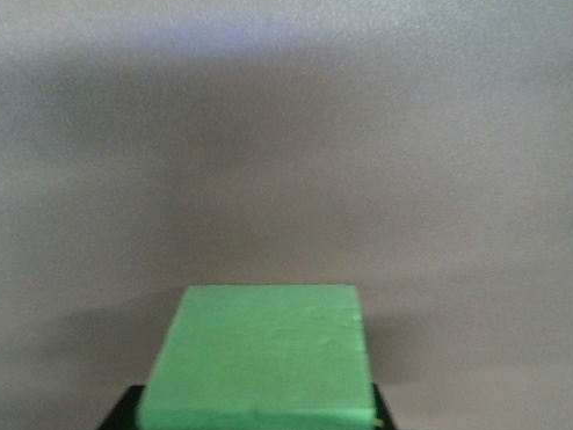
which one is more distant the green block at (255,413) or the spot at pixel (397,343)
spot at pixel (397,343)

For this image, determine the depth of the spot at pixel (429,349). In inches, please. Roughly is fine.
7

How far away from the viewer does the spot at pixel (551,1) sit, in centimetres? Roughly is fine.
12

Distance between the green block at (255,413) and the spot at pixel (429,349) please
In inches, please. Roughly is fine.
3

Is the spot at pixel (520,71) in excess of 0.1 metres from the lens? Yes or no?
yes

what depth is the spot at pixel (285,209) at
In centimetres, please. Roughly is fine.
15

